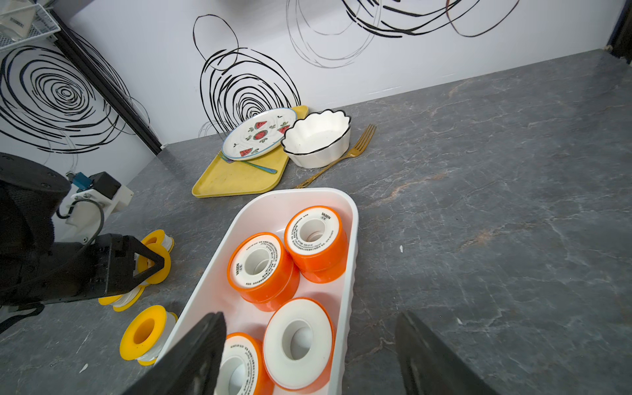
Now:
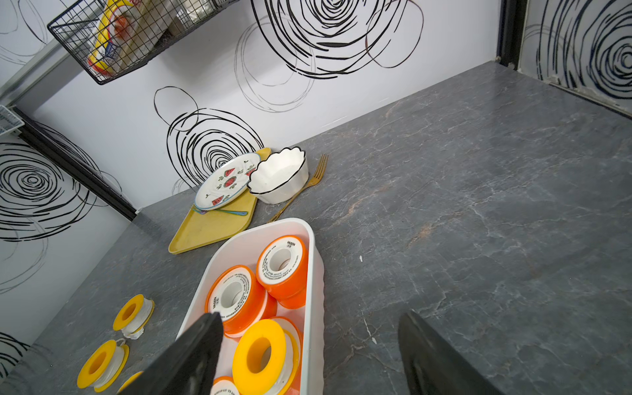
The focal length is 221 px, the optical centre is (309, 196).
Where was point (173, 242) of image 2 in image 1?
[197, 185]
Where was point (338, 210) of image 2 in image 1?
[379, 190]
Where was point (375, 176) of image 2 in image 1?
[428, 162]
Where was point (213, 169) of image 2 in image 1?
[244, 118]
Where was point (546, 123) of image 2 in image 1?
out of view
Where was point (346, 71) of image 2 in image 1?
[414, 32]
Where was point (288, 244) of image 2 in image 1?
[323, 216]
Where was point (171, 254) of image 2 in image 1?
[194, 197]
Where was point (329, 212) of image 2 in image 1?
[369, 190]
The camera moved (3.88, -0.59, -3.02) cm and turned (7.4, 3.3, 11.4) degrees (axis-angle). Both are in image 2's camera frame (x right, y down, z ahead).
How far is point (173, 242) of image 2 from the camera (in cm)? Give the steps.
Same point in image 1: (197, 185)
Lens distortion: small
Without the rotation = (197, 185) rotated by (-7.4, -3.3, -11.4) degrees = (182, 238)
Disparity in x = 182 − 173 = 9 px, too small to triangulate
Estimated depth ≈ 51.3 cm
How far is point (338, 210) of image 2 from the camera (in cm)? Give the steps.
Same point in image 1: (379, 190)
Lens distortion: small
Without the rotation = (379, 190) rotated by (-7.4, -3.3, -11.4) degrees = (366, 206)
Disparity in x = 366 − 338 = 28 px
Pixels from centre = 366 − 309 = 57 px
Depth = (focal length × move right − pixels from centre × move ahead) / disparity = (221 × 3.88 − 57 × (-3.02)) / 28 = (857.48 − (-172.14)) / 28 = 1029.62 / 28 = 36.8 cm
